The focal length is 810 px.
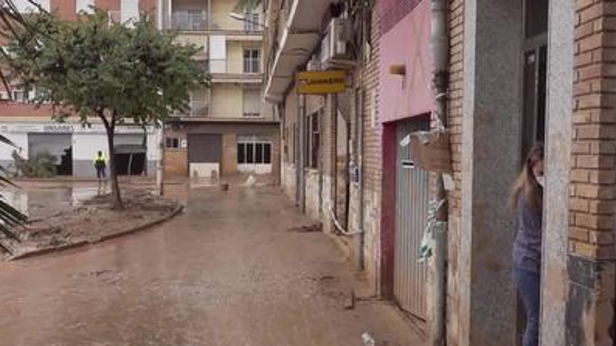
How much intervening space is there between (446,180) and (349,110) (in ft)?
20.7

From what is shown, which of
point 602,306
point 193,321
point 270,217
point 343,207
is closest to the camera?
point 602,306

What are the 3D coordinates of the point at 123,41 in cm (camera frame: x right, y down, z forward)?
(-480, -342, 2094)

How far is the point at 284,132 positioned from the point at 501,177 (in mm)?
29687

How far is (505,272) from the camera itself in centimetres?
588

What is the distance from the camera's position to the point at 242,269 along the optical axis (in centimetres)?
1210

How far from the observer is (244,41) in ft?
172

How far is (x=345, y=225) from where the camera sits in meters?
14.3

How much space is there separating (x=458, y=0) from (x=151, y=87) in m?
16.0

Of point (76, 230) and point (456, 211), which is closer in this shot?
point (456, 211)

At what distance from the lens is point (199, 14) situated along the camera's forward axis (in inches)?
2118

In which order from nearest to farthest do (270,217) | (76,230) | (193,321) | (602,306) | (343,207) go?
(602,306), (193,321), (343,207), (76,230), (270,217)

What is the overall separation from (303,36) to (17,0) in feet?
50.2

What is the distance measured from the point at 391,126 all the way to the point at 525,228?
4.21 metres

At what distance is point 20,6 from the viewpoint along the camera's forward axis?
7.40 feet

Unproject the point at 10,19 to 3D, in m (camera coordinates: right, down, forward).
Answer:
(-0.75, -0.38, 2.02)

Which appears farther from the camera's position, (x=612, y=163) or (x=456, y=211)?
(x=456, y=211)

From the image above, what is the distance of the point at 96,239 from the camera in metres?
15.9

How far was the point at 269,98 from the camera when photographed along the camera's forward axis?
122 feet

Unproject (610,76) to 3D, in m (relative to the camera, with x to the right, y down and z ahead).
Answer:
(1.38, -0.44, 3.75)

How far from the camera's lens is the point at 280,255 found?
1365 centimetres

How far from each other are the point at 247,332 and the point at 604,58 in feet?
16.5

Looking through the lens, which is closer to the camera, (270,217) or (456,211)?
(456,211)
